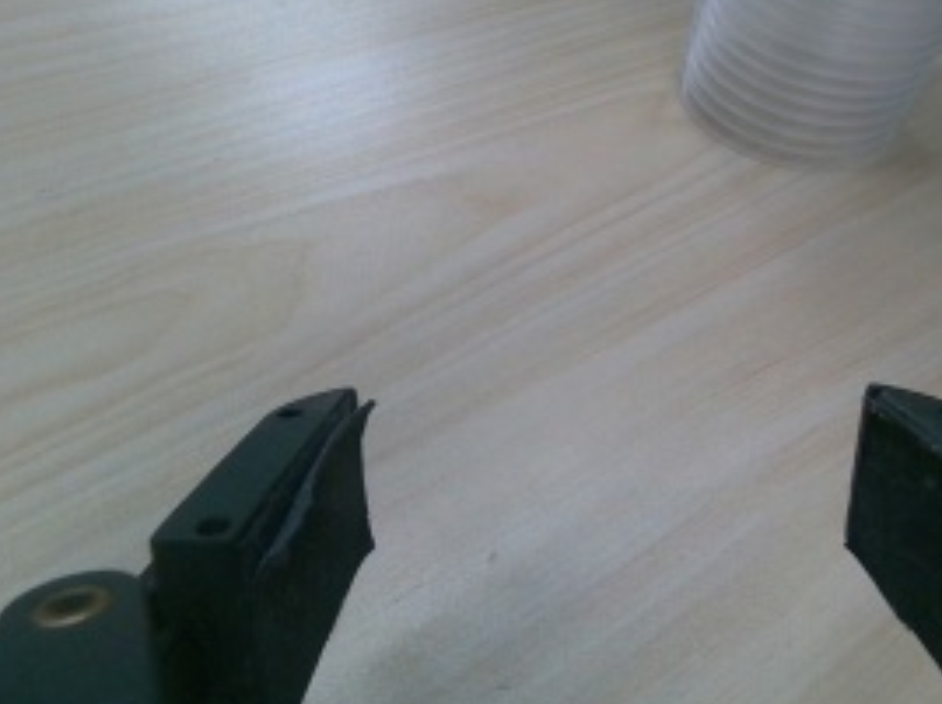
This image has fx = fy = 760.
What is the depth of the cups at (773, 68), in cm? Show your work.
Physical size: about 6.8 cm
Edge pixels: (684, 68), (929, 68)
Apparent size = 929 - 684 = 245 px
Distance from the camera = focal length * physical size / apparent size = 760 * 6.8 / 245 = 21.1 cm
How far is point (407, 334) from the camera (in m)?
0.178
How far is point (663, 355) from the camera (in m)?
0.182
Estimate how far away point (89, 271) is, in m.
0.178
